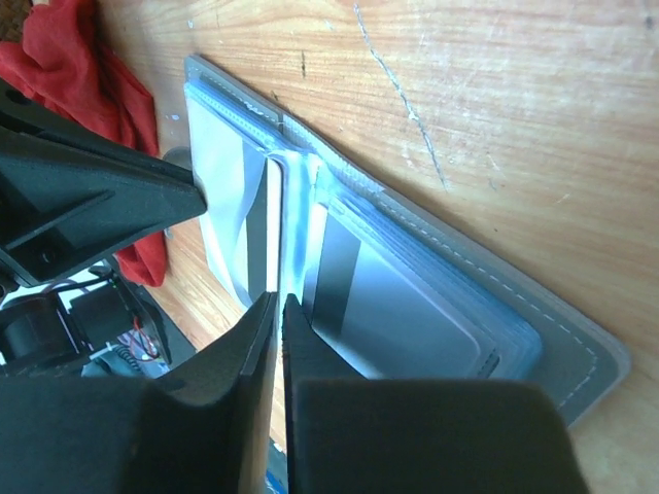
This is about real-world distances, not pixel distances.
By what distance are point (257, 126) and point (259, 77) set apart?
0.01 metres

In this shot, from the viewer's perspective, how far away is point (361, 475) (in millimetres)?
30

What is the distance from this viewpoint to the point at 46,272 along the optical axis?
0.589ft

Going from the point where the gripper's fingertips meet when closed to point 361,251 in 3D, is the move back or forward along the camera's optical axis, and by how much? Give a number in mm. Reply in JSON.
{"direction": "back", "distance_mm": 39}

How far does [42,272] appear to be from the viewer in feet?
0.58

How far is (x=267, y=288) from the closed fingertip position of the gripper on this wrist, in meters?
0.008

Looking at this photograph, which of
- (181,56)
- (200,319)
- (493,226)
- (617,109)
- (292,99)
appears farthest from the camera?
(200,319)

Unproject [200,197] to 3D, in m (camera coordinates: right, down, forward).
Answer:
(-0.053, -0.020, 0.177)

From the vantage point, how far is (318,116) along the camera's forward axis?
120mm

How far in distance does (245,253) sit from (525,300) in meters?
0.10

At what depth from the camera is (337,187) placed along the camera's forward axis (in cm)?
11.8

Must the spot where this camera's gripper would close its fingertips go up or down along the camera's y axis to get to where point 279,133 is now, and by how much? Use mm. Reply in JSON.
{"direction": "up", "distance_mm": 53}

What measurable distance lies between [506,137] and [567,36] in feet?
0.06

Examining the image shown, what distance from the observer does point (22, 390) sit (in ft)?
0.10

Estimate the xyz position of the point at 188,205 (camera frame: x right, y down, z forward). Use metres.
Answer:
(-0.058, -0.017, 0.177)

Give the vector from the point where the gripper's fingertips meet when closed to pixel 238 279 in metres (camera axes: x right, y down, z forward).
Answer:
(-0.019, -0.006, 0.025)

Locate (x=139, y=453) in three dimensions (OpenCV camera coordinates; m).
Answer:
(-0.015, 0.016, 0.033)

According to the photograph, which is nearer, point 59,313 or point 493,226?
point 493,226

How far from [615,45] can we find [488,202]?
0.110 feet

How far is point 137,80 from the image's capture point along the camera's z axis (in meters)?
0.22

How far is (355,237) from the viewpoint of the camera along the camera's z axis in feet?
0.36

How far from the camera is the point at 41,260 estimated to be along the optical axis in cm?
17.8

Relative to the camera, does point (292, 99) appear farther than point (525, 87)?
Yes

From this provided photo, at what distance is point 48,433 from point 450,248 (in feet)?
0.28

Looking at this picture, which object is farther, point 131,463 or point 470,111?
point 470,111

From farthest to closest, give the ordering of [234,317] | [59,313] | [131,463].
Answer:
[59,313]
[234,317]
[131,463]
